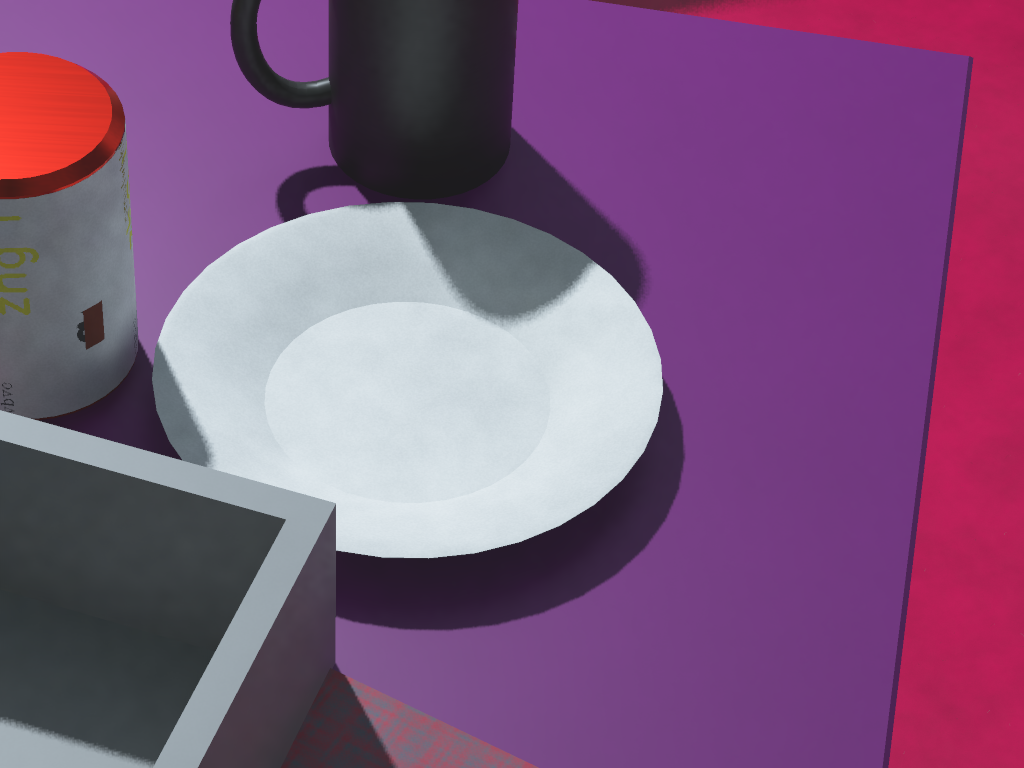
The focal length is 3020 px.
point-to-point distance the plate seen at [412, 375]–the point at [550, 55]:
19.6 cm
deeper object, the plate seen at [412, 375] vs the point at [283, 694]:
the plate seen at [412, 375]
distance from camera to the point at [550, 55]:
120.6 cm
